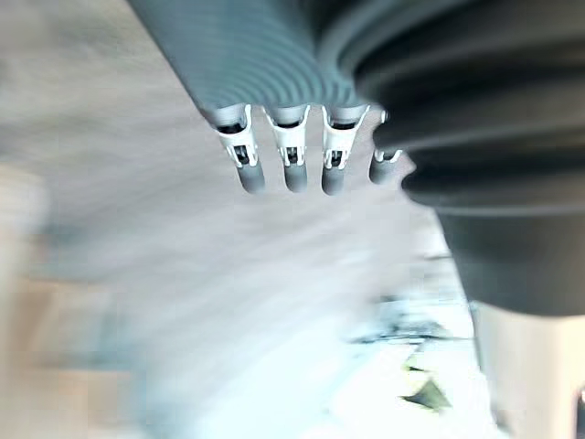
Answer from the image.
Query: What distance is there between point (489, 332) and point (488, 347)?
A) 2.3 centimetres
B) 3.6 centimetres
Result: A
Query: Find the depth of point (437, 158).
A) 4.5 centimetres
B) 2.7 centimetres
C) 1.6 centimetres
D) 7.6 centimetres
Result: D
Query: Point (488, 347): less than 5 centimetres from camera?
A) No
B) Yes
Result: A
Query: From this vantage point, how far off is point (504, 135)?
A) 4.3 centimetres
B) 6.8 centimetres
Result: B
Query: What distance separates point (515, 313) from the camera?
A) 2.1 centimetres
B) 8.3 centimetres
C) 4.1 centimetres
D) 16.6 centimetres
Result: B
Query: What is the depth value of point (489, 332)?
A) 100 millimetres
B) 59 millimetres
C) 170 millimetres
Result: A
